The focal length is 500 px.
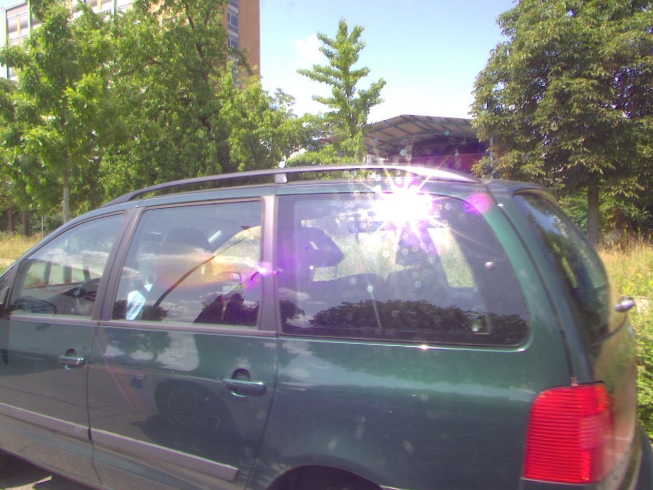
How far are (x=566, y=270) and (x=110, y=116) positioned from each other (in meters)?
8.76

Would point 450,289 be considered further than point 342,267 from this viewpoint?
Yes

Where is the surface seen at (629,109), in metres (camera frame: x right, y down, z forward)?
(8.98, -3.87, 14.69)

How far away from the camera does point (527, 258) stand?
4.84 feet

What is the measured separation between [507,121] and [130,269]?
14.9 metres

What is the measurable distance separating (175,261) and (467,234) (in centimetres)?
197

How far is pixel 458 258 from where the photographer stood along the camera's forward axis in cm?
169

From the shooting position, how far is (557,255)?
1535mm

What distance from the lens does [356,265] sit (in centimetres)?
199

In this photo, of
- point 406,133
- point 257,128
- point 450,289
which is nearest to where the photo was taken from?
point 450,289

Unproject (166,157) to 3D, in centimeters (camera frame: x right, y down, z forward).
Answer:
(-633, -332, 1999)

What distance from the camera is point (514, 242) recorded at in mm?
1477

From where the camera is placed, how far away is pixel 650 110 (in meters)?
14.8

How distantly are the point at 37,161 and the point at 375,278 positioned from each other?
820cm

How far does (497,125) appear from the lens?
1514cm

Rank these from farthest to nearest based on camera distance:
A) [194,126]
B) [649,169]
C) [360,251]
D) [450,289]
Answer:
[194,126] → [649,169] → [450,289] → [360,251]

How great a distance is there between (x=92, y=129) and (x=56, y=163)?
978 mm

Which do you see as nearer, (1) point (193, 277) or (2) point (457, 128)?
(1) point (193, 277)

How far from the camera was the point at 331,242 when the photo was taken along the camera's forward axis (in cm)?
207

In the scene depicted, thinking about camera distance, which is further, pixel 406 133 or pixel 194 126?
pixel 406 133

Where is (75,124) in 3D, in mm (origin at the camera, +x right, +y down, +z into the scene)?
(-4035, -1854, 8137)

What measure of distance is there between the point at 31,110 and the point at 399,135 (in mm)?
43942

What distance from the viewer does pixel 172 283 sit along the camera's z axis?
2.48 metres
